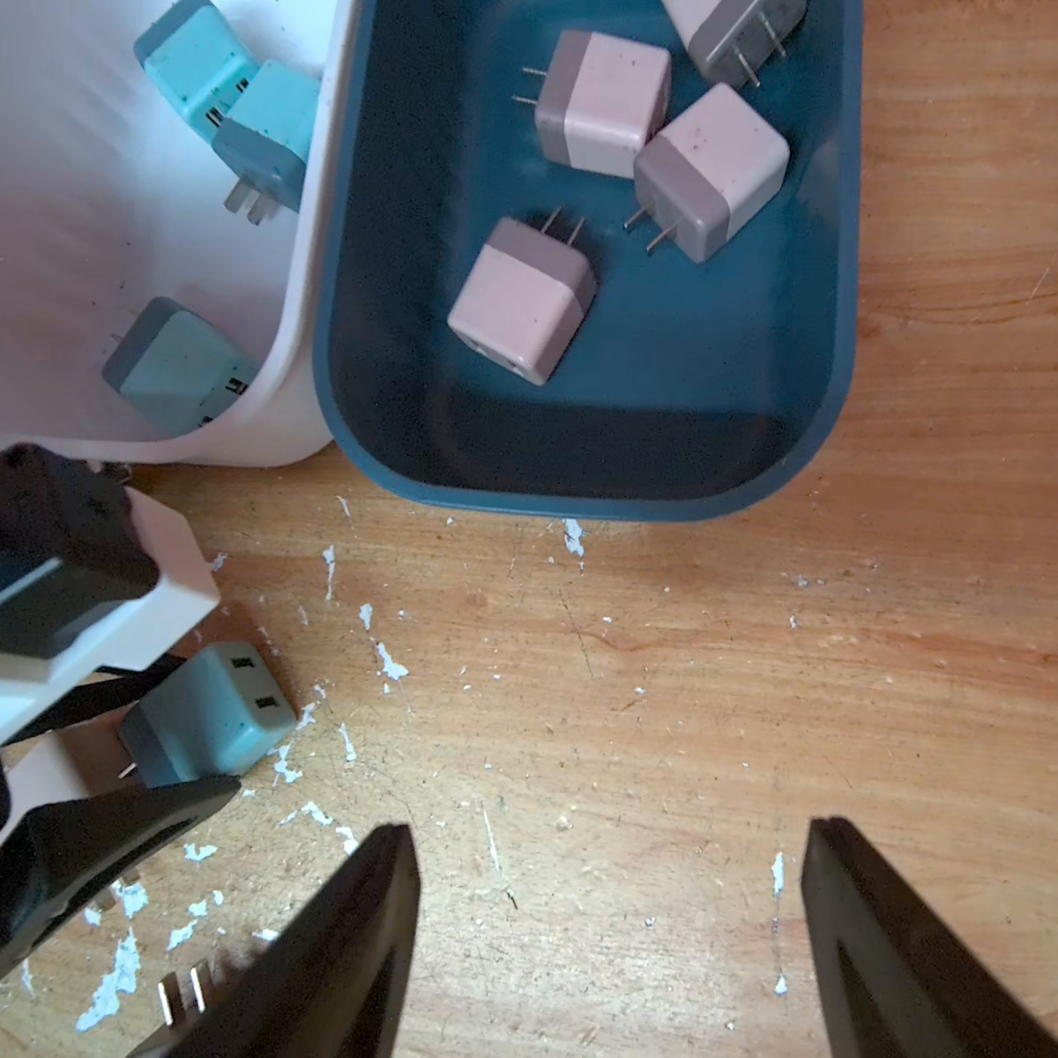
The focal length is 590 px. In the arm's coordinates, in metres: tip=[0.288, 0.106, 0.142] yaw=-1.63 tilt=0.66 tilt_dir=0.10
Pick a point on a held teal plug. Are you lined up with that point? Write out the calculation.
Held teal plug: at (212, 719)
Where the gripper would land if lowered straight down: (654, 729)
Offset right in the image ~ -0.158 m
Offset up in the image ~ 0.003 m
Image right, in the arm's axes = (cos(yaw), sin(yaw)) = (cos(-1.63), sin(-1.63)) = (-0.059, -0.998)
Image up, in the arm's axes = (-sin(yaw), cos(yaw)) = (0.998, -0.059)
Move = offset right * image right + offset up * image up = -0.158 * (-0.059, -0.998) + 0.003 * (0.998, -0.059) = (0.012, 0.158) m
New position = tip + move = (0.288, 0.106) + (0.012, 0.158) = (0.300, 0.264) m
Distance to move = sqrt(0.012**2 + 0.158**2) = 0.158 m
Lined up (within 0.02 m)? 0.158 >= 0.02, so no
